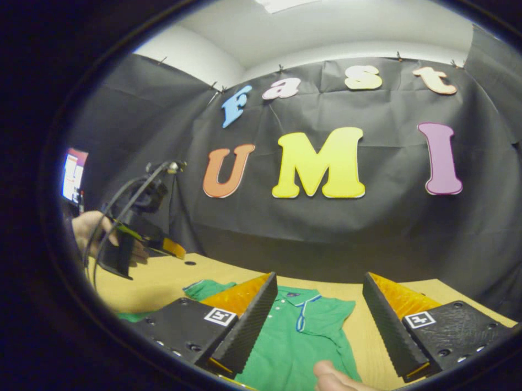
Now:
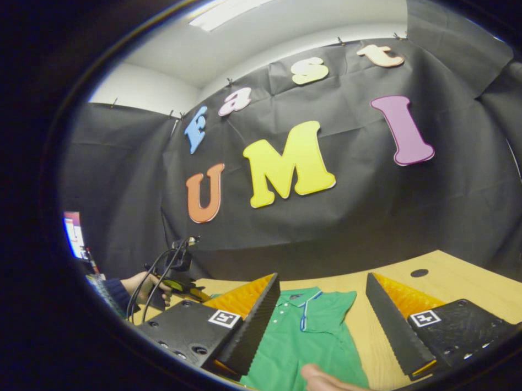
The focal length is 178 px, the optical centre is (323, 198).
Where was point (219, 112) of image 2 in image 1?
[263, 95]
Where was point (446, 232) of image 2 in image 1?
[450, 265]
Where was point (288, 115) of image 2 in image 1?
[332, 116]
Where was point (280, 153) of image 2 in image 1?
[316, 150]
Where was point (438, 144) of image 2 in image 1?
[467, 181]
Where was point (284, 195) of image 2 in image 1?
[310, 192]
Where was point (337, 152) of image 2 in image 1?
[373, 164]
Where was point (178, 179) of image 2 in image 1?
[203, 149]
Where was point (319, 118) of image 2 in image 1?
[363, 126]
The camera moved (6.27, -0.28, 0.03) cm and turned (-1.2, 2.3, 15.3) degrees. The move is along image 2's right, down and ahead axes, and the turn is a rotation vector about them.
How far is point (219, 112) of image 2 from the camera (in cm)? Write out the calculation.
Match in image 1: (263, 95)
Lens distortion: too large to triangulate
Depth ≈ 83.6 cm
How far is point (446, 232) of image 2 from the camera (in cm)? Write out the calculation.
Match in image 1: (450, 265)
Lens distortion: too large to triangulate
Depth ≈ 51.0 cm
